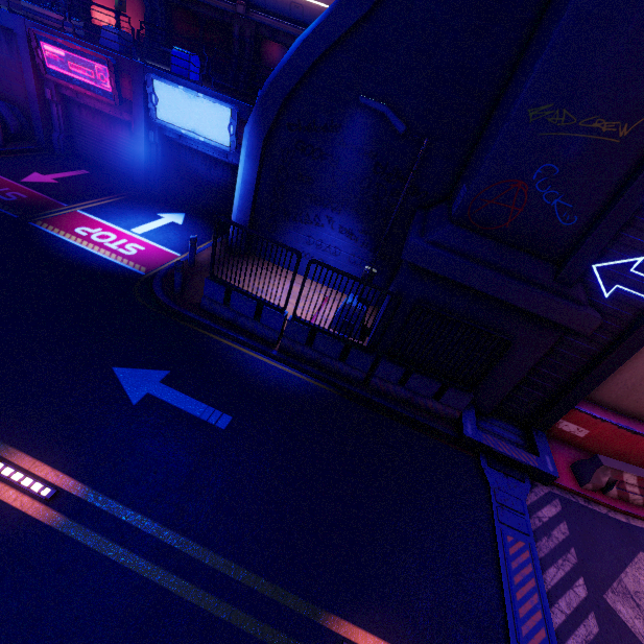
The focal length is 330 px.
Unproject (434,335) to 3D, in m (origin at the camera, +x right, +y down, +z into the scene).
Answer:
(2.71, 0.32, 8.05)

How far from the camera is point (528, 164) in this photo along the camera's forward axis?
674cm

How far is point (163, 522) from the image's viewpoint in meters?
5.53

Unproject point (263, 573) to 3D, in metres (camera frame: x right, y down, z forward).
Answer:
(-0.94, 4.04, 5.39)

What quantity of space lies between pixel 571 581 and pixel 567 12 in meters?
10.5

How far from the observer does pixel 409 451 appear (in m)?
8.14

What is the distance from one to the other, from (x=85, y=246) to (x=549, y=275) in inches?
519

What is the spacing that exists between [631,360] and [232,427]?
1018cm

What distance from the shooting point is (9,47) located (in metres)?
13.8

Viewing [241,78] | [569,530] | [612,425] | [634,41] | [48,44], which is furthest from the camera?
[241,78]

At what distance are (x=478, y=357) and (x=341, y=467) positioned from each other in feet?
14.8

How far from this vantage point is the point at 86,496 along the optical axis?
5.49 metres

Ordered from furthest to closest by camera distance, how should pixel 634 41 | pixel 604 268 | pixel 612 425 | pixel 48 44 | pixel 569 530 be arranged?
pixel 48 44 → pixel 612 425 → pixel 569 530 → pixel 604 268 → pixel 634 41

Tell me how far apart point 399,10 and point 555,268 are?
7.44 metres

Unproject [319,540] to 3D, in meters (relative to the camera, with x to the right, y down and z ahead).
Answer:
(-0.04, 3.91, 6.02)

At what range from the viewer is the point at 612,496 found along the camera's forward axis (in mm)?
8689

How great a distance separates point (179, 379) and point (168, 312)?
2.52 metres

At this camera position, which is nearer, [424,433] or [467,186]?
[467,186]

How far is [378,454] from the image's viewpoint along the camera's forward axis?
781cm

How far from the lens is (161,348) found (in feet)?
27.5

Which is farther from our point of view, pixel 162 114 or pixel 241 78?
pixel 241 78

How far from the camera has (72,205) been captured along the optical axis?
1248 centimetres
